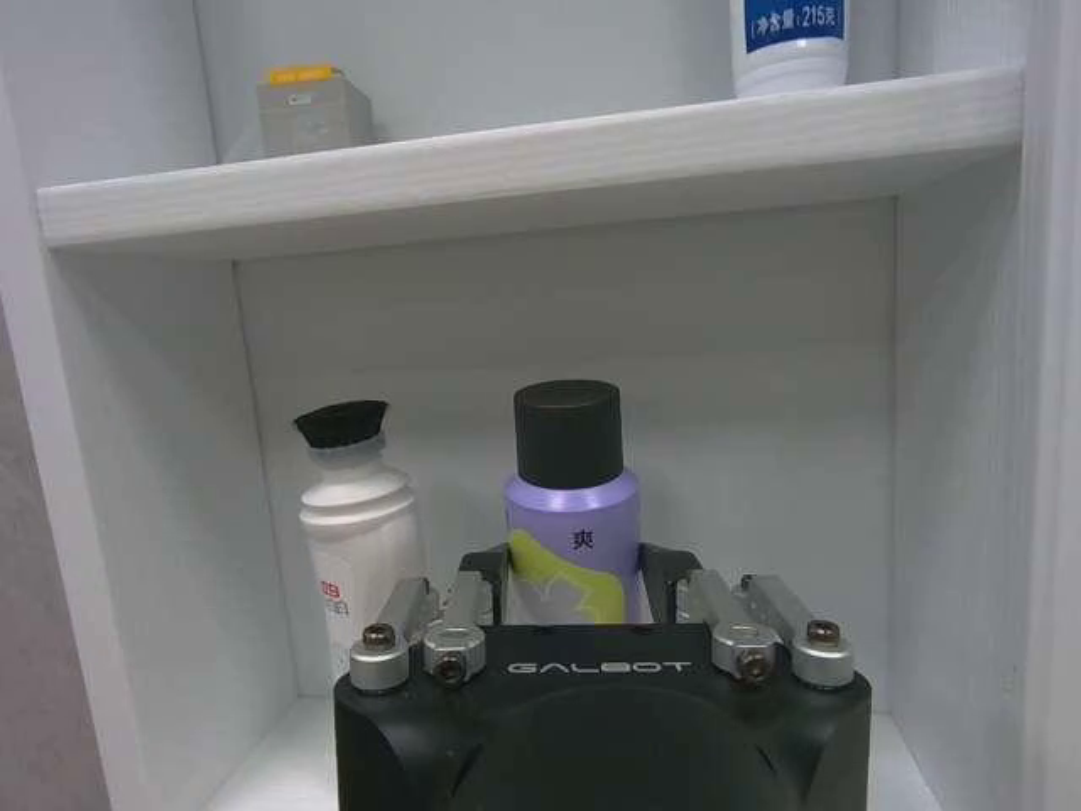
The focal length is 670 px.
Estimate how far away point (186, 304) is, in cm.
24.5
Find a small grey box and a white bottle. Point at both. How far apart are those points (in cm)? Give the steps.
Small grey box: at (313, 112), depth ~ 22.4 cm
White bottle: at (355, 541), depth ~ 21.1 cm
Gap across the image ~ 14.5 cm
Depth gap = 22.4 - 21.1 = 1.3 cm
Distance = sqrt(gap across the image**2 + depth gap**2) = sqrt(14.5**2 + 1.3**2) = 14.6 cm
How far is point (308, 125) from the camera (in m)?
0.224
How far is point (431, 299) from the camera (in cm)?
26.4
